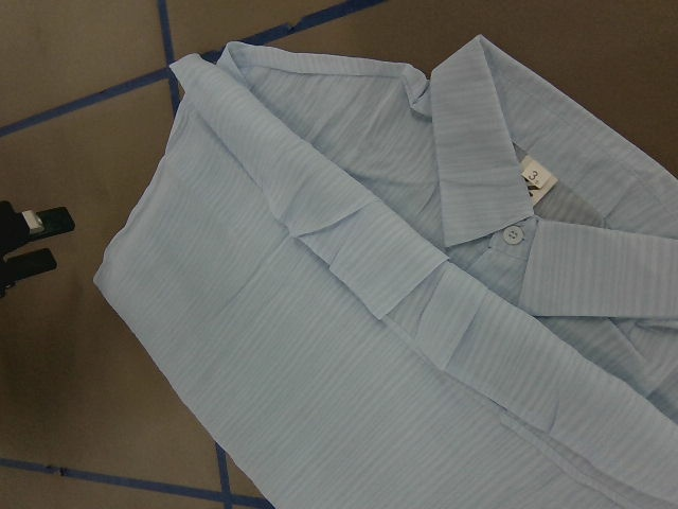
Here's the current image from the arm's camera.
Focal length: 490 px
Tell me the distance from the viewpoint to the point at (188, 386).
Answer: 439 millimeters, roughly.
How far is the point at (450, 276) from where the picture was taken?
Answer: Estimated at 327 millimeters.
depth from camera for the point at (495, 346)
Answer: That's 309 millimeters.
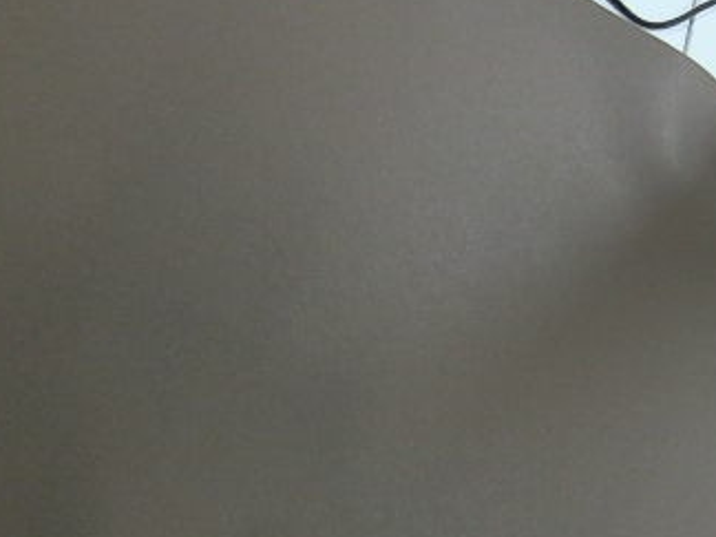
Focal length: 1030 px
Tell me the distance from the viewpoint to the point at (527, 478).
Answer: 259 millimeters, roughly.
How far is the point at (538, 239) from where the picture was taken?
Answer: Estimated at 290 millimeters.
depth from camera for the point at (153, 127)
Answer: That's 248 millimeters.
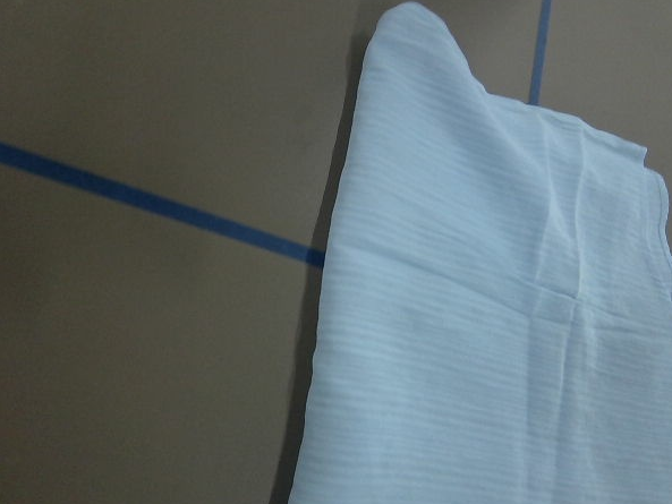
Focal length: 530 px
Tell me the distance from the viewpoint to the point at (372, 488).
Answer: 298 millimeters, roughly.
How far is the point at (95, 168) from where the picture was taken?
Answer: Estimated at 268 millimeters.
depth from camera for the point at (289, 259)
Answer: That's 302 millimeters.
